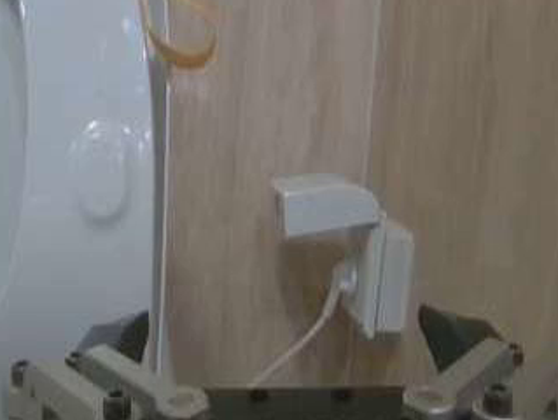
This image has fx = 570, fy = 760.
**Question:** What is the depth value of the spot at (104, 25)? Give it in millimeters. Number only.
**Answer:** 354

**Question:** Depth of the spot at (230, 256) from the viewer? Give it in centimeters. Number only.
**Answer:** 71.2

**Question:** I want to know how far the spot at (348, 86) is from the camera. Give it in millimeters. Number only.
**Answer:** 745

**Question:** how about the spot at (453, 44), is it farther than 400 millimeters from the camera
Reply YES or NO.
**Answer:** YES

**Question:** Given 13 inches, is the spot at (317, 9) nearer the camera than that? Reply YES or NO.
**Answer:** NO

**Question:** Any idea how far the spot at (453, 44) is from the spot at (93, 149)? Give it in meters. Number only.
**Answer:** 0.451

